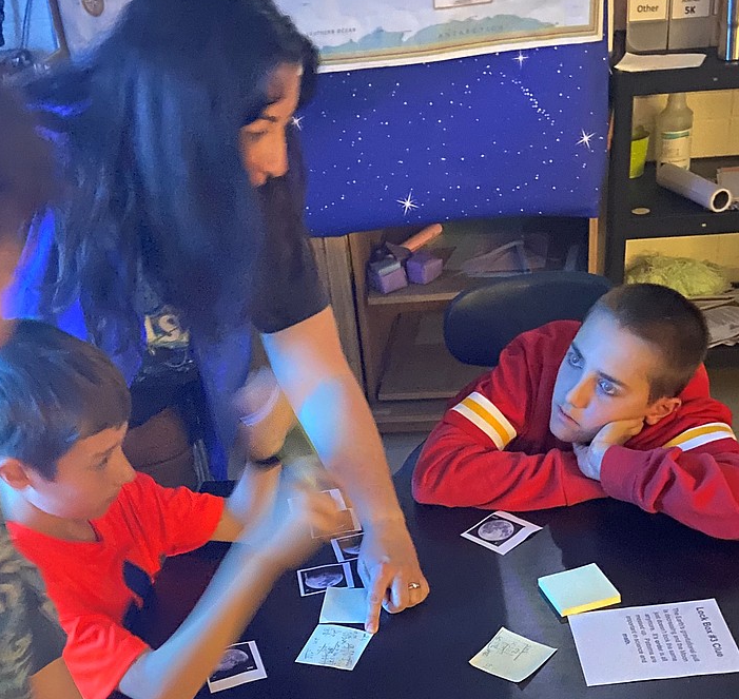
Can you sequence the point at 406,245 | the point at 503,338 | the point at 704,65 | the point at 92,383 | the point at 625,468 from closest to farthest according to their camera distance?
1. the point at 92,383
2. the point at 625,468
3. the point at 503,338
4. the point at 704,65
5. the point at 406,245

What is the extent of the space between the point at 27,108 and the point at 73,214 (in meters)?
0.10

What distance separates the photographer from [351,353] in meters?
1.36

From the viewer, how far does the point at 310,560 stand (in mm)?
1145

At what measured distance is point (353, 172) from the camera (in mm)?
1998

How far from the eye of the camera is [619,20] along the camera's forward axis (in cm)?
240

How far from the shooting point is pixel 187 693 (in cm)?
96

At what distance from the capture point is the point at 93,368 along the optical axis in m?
0.67

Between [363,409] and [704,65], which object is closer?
[363,409]

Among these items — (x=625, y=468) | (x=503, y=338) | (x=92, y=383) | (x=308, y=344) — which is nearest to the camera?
(x=92, y=383)

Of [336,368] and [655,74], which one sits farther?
[655,74]

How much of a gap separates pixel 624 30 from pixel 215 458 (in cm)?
202

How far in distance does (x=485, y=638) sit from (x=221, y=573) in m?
0.37

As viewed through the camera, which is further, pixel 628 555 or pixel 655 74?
pixel 655 74

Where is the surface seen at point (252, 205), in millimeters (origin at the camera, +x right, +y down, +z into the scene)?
(-122, -151, 893)

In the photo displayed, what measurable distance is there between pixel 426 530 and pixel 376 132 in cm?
106

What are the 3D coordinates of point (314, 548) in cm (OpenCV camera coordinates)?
(-7, 24, 103)

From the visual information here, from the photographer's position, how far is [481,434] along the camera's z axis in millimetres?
1426

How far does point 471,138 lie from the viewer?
2.03m

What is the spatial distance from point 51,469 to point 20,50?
301 mm

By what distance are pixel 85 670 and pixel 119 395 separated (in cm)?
25

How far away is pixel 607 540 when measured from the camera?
122 centimetres

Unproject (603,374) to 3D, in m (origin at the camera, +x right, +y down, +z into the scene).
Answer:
(0.37, 0.04, 1.34)
